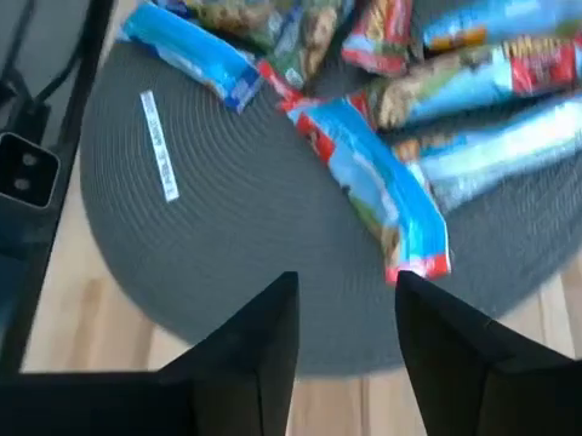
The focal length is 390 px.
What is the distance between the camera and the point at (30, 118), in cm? Roughly 30.0 cm.
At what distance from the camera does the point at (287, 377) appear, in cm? Looks like 8.2 cm.
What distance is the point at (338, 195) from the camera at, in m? Maybe 0.229 m.
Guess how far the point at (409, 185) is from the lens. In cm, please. It's roughly 19.5 cm from the lens.
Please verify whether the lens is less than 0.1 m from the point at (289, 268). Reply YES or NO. NO
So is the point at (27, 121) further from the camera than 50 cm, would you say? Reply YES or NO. NO
